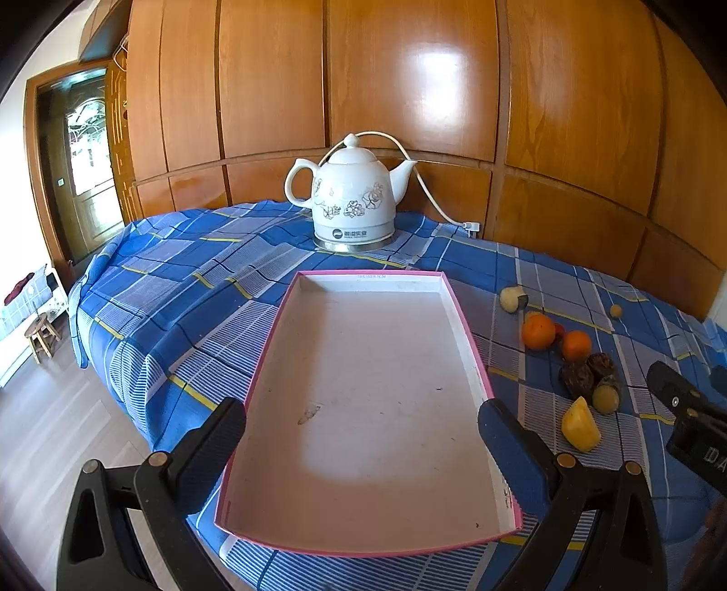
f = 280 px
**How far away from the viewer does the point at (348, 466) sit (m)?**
About 0.183 meters.

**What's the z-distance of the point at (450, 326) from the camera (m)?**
Looks like 0.301 meters.

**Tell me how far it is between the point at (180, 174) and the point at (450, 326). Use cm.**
The distance is about 107.7 centimeters.

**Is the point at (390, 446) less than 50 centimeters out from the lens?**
yes

